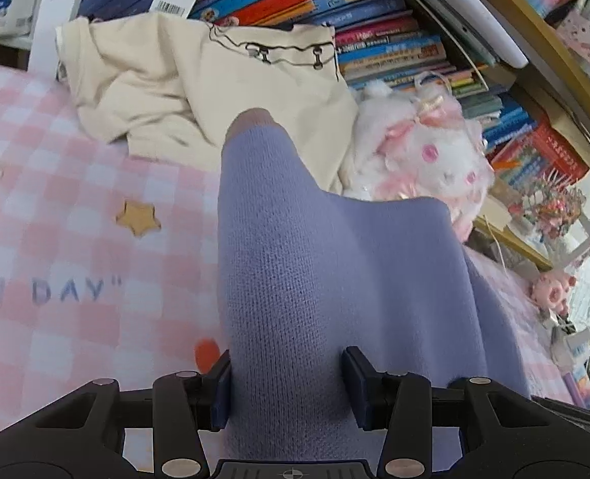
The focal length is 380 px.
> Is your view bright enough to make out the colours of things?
Yes, the scene is lit well enough to make out the colours clearly.
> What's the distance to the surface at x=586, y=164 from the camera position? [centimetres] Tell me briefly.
57.4 centimetres from the camera.
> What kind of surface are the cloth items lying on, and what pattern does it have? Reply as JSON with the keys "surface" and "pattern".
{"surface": "fabric cover", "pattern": "pink and white checks"}
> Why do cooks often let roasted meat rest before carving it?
Resting helps the meat keep more of its juices when it is cut.
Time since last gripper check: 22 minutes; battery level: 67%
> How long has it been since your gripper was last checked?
It has been 22 minutes since my gripper was last checked.
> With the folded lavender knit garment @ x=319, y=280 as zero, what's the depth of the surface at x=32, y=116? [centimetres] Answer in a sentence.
My estimate is 13.1 centimetres.
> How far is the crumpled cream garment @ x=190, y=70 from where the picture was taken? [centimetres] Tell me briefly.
About 32.1 centimetres.
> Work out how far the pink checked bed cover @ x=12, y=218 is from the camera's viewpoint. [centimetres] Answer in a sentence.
That's 21.0 centimetres.
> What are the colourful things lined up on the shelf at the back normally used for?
They look like books, which are normally used for reading.
